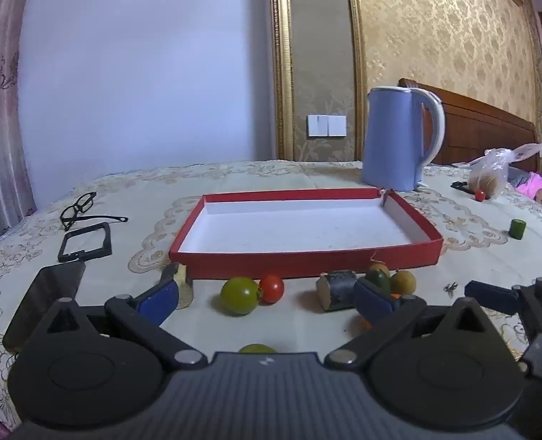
range to the spot at (427, 363): 47 mm
the spot at (352, 256) vs the spot at (339, 296) nearer camera: the spot at (339, 296)
the spot at (452, 74) or the spot at (111, 178) farther away: the spot at (452, 74)
lens-to-spot at (83, 72) distance: 788 mm
the spot at (356, 100) distance from lens: 1013 mm
